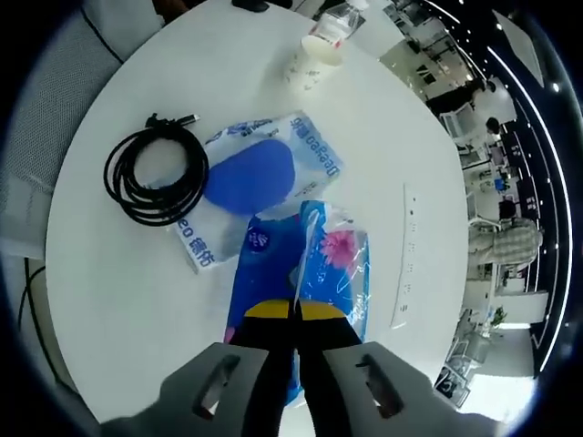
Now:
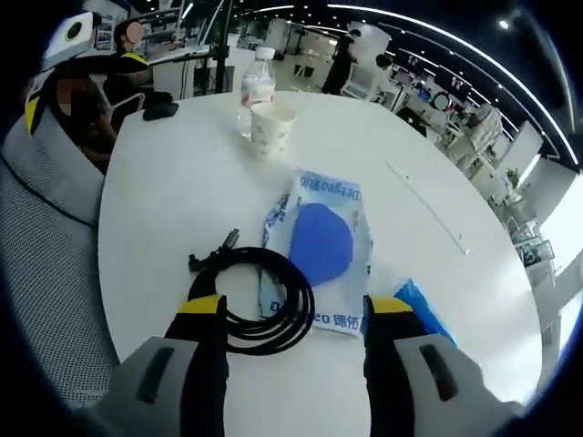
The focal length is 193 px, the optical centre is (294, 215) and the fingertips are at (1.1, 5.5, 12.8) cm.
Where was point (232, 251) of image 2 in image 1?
[180, 129]
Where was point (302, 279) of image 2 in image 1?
[200, 182]
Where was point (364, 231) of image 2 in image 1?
[306, 206]
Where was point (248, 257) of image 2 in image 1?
[185, 141]
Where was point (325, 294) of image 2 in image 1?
[210, 218]
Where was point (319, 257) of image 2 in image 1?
[238, 187]
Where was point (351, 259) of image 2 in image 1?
[264, 212]
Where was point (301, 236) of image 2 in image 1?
[244, 159]
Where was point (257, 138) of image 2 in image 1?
[290, 64]
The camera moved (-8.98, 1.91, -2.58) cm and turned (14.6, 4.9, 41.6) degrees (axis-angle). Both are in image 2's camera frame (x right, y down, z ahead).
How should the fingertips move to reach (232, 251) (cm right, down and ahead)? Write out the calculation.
In image 1: (180, 129)
Lens distortion: too large to triangulate
Depth ≈ 18.1 cm
Right of the camera ≈ -6.1 cm
Down from the camera ≈ 3.6 cm
From the fingertips = (right, down, depth) − fingertips = (-6.1, 3.6, 18.1) − (1.1, 5.5, 12.8) = (-7.2, -1.9, 5.3) cm
Would closing now pinch that exact spot? no
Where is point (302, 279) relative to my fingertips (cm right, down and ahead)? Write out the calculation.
In image 1: (200, 182)
Lens distortion: too large to triangulate
Depth ≈ 17.0 cm
Right of the camera ≈ 0.8 cm
Down from the camera ≈ 5.9 cm
From the fingertips = (right, down, depth) − fingertips = (0.8, 5.9, 17.0) − (1.1, 5.5, 12.8) = (-0.3, 0.4, 4.2) cm
Would closing now pinch that exact spot? no
